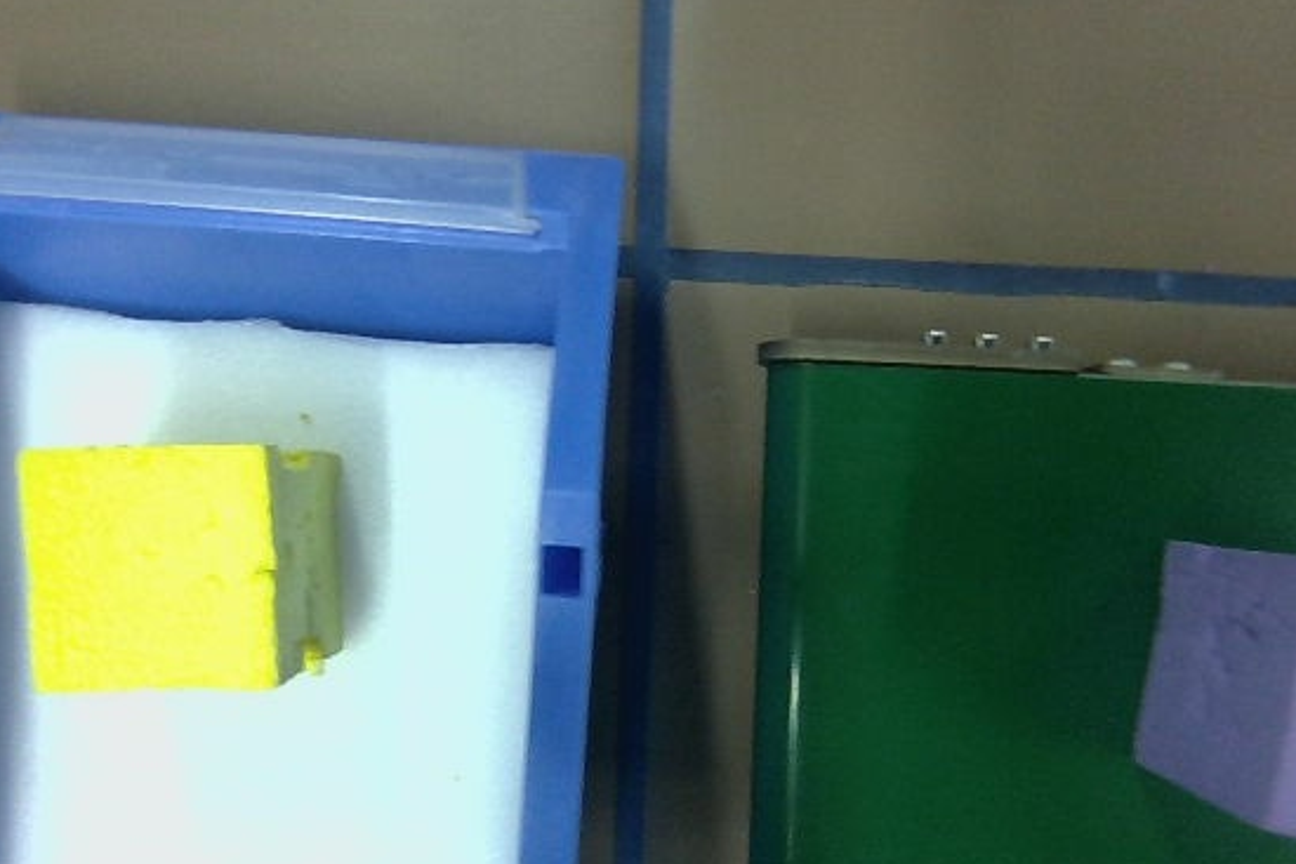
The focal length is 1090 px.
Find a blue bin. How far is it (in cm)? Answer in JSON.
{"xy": [378, 267], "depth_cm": 30.4}
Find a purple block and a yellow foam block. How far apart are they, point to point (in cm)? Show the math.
Purple block: pixel (1259, 683), depth ≈ 24.7 cm
Yellow foam block: pixel (180, 561), depth ≈ 26.8 cm
Offset across the image ≈ 25.5 cm
Depth offset = 26.8 - 24.7 = 2.1 cm
Total distance = √(offset across the image² + depth offset²) = √(25.5² + 2.1²) = 25.6 cm
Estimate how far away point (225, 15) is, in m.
0.352
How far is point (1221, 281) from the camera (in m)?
0.353
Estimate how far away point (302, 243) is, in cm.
29.6
